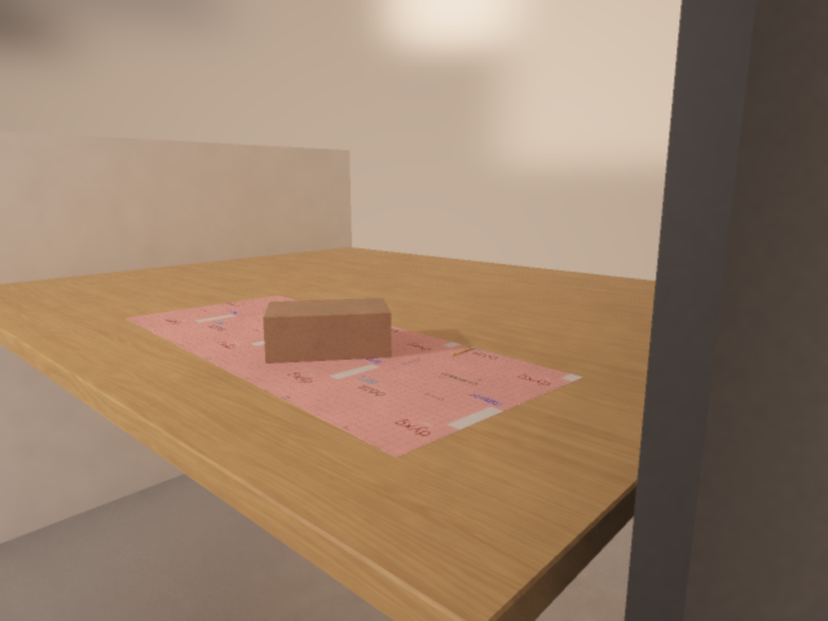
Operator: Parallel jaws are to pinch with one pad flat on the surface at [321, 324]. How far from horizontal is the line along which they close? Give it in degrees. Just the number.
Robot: 0
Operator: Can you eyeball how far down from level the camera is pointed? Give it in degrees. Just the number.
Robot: 13
